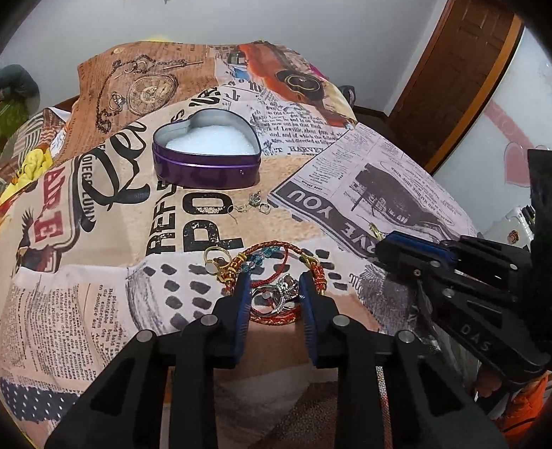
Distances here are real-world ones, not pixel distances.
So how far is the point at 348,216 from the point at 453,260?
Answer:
The distance is about 10.1 centimeters.
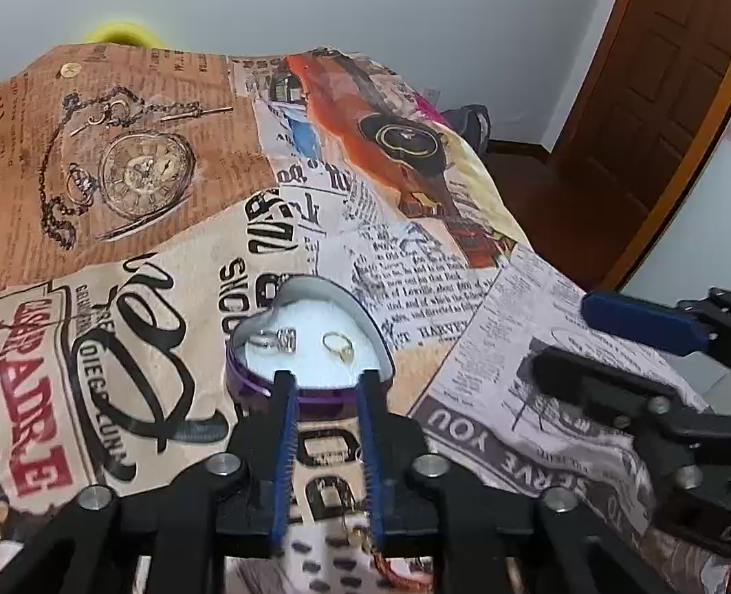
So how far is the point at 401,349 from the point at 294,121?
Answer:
The distance is about 45.5 centimeters.
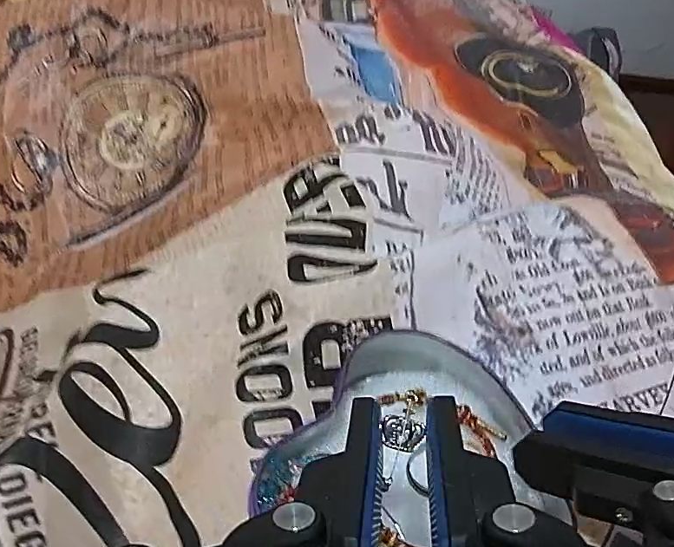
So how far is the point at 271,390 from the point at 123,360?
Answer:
The distance is about 7.4 centimeters.
